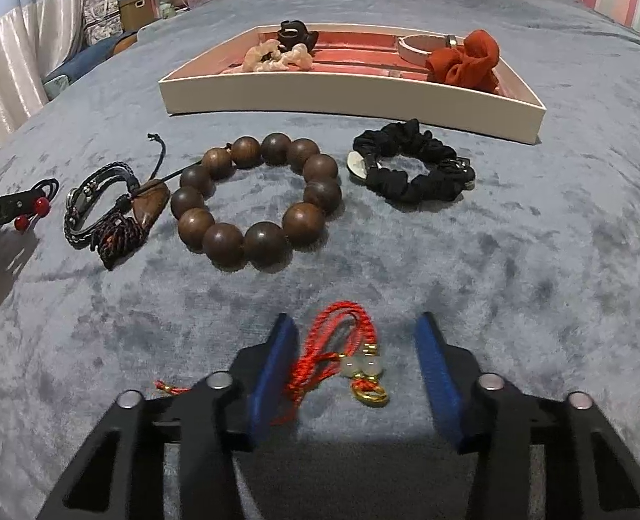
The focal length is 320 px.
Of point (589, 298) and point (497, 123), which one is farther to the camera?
point (497, 123)

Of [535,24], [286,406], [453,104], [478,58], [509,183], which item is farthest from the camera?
[535,24]

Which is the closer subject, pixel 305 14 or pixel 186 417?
pixel 186 417

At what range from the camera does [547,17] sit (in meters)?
0.463

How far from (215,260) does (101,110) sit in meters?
0.372

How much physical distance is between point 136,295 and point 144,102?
0.943 ft

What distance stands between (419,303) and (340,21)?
0.598m

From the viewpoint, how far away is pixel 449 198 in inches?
6.30

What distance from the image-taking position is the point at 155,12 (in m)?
1.466

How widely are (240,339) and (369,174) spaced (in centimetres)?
10.6

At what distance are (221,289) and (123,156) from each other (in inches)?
7.12

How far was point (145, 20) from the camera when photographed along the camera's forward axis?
145.5 cm

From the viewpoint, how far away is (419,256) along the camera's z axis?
0.142 m

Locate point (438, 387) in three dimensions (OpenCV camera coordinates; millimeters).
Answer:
(33, 37, 82)

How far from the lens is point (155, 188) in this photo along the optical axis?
0.172 meters

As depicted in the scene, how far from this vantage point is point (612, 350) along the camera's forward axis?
0.323 feet

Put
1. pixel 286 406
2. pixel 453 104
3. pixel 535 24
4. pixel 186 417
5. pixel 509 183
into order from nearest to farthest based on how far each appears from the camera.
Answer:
pixel 186 417 < pixel 286 406 < pixel 509 183 < pixel 453 104 < pixel 535 24

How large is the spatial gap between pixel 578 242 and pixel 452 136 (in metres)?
0.119

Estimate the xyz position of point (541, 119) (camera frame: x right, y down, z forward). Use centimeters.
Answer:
(16.6, -10.6, 17.9)

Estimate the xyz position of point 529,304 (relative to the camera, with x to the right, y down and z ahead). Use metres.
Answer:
(0.096, 0.022, 0.122)

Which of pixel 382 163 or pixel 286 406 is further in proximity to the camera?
pixel 382 163

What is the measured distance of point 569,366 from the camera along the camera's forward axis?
100 mm

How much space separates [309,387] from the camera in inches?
4.36
